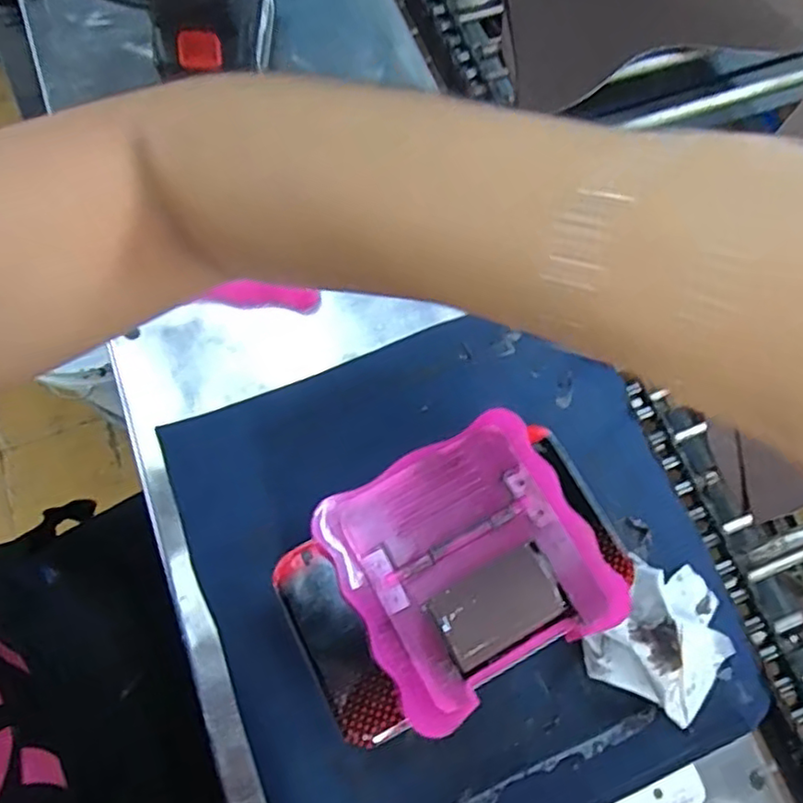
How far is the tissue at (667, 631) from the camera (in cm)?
36.7
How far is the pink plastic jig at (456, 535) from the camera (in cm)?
27.9
